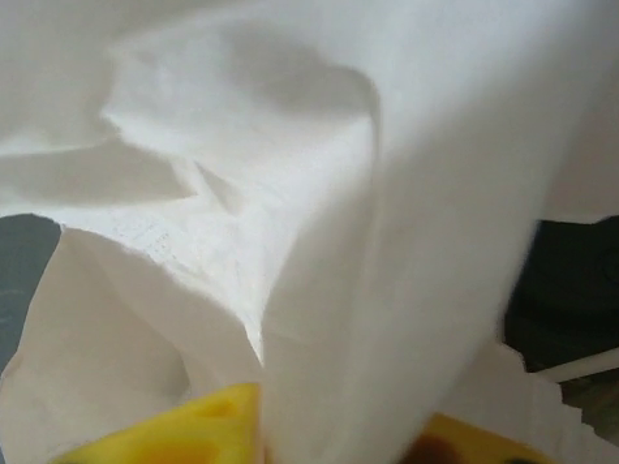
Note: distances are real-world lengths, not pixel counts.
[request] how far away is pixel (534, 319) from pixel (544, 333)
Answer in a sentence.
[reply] They're about 0.006 m apart.
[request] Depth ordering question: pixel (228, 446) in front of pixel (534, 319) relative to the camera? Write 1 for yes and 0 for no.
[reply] 1
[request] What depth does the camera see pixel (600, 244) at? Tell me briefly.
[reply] Around 0.203 m.
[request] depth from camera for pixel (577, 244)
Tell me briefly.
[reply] Roughly 0.206 m from the viewpoint.
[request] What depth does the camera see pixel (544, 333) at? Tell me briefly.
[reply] About 0.206 m.
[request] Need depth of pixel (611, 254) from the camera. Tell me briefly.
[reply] 0.200 m or so.
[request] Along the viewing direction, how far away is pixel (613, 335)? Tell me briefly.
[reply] 0.193 m from the camera.
